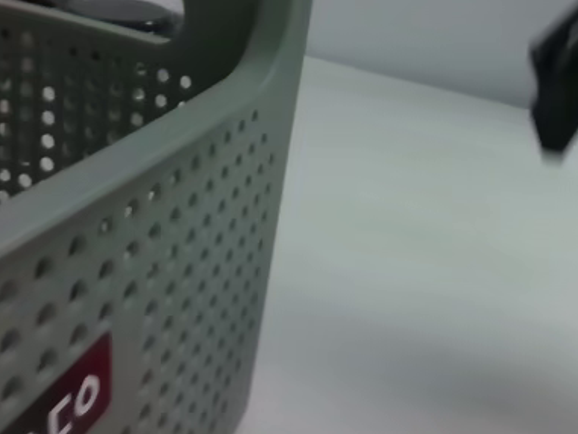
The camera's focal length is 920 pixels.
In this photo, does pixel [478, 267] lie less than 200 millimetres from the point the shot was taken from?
No
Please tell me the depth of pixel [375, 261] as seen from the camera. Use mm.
497
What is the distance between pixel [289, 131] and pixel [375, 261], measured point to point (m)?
0.203
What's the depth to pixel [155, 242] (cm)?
21.8
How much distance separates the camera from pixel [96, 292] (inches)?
7.7
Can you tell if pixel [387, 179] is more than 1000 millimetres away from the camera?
No
